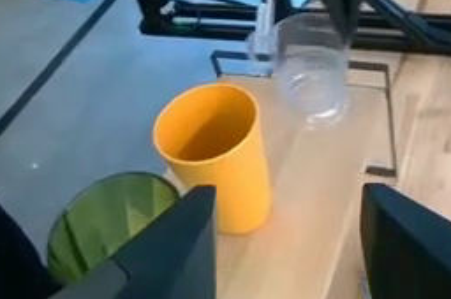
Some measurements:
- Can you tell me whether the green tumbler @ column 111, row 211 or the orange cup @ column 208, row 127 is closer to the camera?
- The green tumbler is nearer.
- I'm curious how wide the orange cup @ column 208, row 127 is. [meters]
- Somewhere near 0.074 m.
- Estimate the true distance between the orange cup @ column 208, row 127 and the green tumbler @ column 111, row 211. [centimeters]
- The distance is about 13.2 cm.
